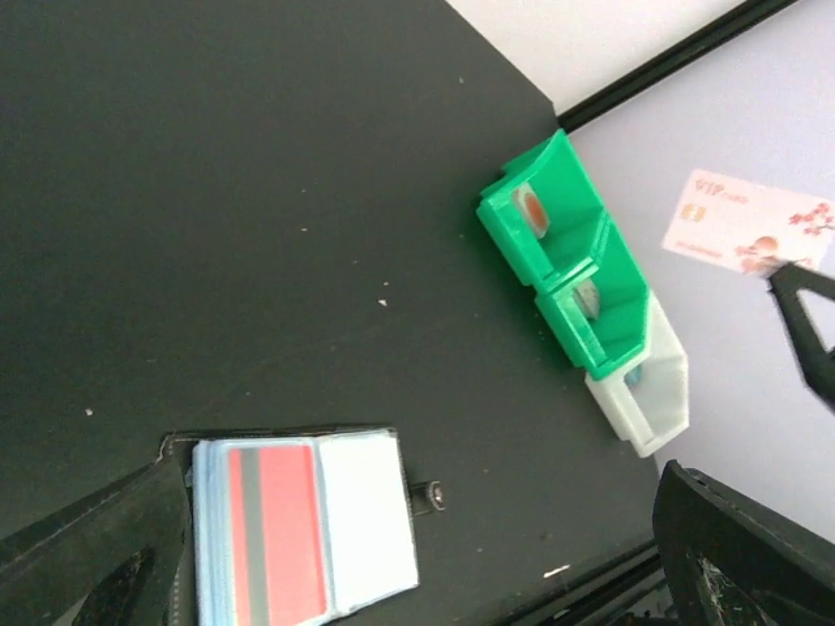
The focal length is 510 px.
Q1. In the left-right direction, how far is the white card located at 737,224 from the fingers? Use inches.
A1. Around 7.6 inches right.

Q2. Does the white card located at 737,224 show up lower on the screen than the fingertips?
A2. No.

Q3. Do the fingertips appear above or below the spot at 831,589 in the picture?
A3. The fingertips appear above the spot at 831,589 in the picture.

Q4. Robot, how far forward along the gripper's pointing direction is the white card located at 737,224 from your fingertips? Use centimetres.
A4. About 23.7 centimetres along the axis.

